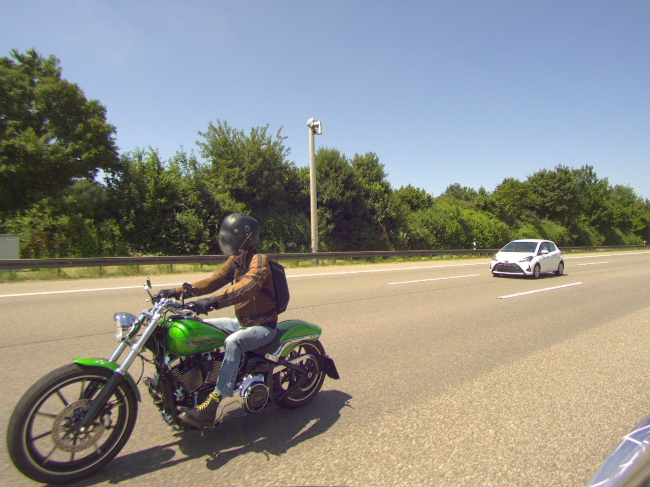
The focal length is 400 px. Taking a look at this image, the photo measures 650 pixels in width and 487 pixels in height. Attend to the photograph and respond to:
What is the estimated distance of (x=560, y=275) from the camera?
17.0 meters

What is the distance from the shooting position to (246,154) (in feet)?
88.9

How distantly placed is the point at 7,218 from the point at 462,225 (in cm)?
3712

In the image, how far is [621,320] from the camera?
7.63 m

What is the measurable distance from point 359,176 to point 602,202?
6034 centimetres

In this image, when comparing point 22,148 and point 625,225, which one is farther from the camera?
point 625,225

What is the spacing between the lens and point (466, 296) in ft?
34.4

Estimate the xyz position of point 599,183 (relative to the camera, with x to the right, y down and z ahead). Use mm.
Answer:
(46756, -9861, 70234)

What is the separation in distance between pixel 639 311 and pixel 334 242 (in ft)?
74.9

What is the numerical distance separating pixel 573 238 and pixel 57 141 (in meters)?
64.6

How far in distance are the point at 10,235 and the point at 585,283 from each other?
21951 millimetres

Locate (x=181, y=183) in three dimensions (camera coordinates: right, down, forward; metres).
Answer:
(-8.72, -3.54, 24.22)

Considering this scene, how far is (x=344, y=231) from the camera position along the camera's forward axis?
31.4 metres

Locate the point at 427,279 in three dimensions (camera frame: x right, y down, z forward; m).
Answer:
(3.71, 1.26, 14.69)

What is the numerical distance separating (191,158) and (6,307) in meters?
16.3

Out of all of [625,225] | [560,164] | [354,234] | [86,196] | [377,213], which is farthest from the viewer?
[625,225]

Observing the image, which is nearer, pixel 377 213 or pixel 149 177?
pixel 149 177

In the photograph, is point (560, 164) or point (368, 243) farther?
point (560, 164)

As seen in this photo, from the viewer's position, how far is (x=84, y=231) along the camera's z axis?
19.2 m

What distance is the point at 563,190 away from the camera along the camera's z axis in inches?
2375

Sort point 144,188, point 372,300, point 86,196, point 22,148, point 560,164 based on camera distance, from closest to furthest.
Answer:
point 372,300
point 22,148
point 86,196
point 144,188
point 560,164

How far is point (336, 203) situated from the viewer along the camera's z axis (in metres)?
30.0

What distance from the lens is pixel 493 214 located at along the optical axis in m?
49.1
